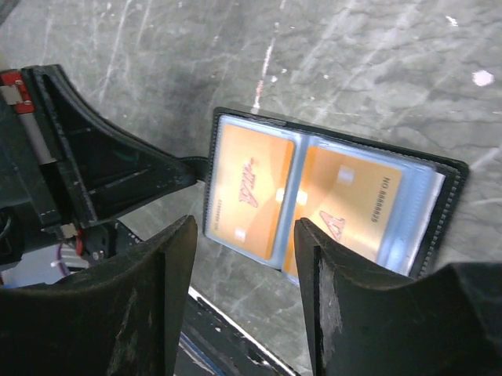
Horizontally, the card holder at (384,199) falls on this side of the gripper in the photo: right
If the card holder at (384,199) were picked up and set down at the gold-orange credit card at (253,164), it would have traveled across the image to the left.
